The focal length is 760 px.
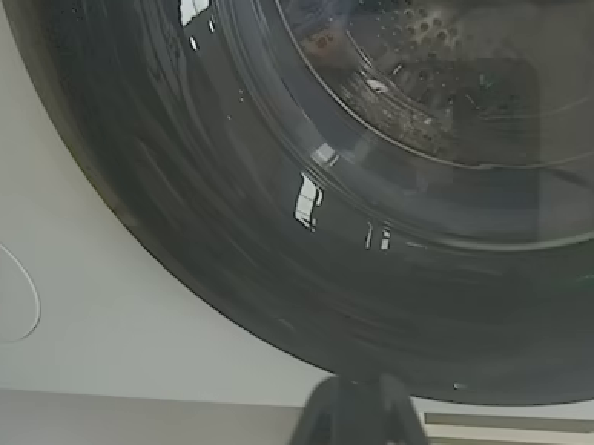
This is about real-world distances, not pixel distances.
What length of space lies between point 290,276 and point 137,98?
123mm

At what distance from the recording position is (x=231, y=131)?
0.400m

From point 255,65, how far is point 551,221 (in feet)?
0.591

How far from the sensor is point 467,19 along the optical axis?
38.1 cm

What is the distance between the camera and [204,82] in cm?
39.0

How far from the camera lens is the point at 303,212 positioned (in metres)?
0.413

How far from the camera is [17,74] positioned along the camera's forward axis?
432mm

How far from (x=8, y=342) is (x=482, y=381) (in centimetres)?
34.4

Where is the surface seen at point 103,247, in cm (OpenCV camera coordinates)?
(-12.0, 1.8, 48.4)

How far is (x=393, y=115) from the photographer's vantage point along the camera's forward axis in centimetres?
41.4

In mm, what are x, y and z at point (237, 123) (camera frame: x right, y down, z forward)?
(-31, -51, 402)

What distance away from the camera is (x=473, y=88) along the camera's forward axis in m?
0.397

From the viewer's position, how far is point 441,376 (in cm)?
42.0

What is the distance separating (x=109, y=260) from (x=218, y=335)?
0.279ft

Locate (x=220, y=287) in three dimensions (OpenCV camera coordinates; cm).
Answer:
(-4.2, 3.8, 42.1)

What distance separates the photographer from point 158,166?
395 mm
